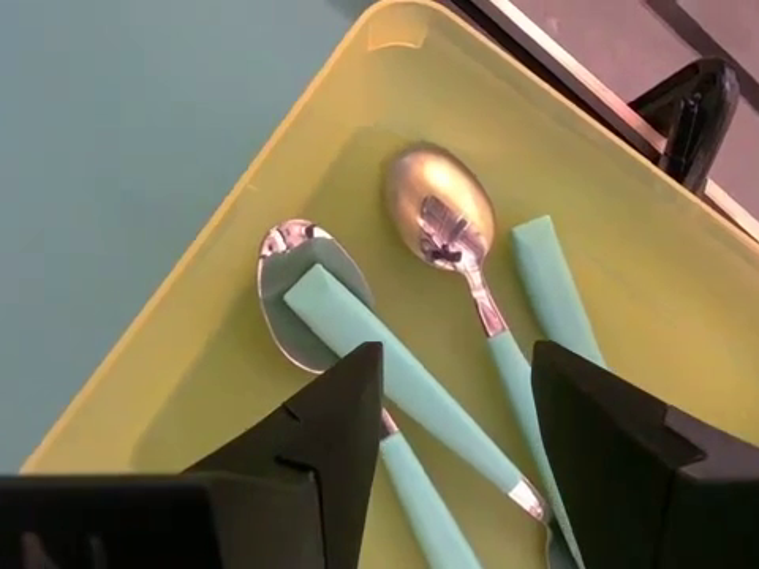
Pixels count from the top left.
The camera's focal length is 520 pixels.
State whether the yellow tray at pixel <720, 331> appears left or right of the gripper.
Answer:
For alignment with the yellow tray at pixel <720, 331>, the direction of travel is right.
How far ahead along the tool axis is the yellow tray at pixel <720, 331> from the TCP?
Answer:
In the gripper's forward direction, the gap from the tips to the yellow tray at pixel <720, 331> measures 10.2 cm.
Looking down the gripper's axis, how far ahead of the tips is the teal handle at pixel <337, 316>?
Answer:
Counting only the direction the gripper points, the teal handle at pixel <337, 316> is ahead of the jaw tips by 6.5 cm.
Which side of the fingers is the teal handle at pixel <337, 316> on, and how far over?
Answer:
The off-center distance of the teal handle at pixel <337, 316> from the gripper centerline is 3.9 cm to the left.
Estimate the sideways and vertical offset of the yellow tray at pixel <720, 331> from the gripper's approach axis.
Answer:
The alignment correction needed for the yellow tray at pixel <720, 331> in the gripper's frame is 11.7 cm to the right and 3.9 cm down.
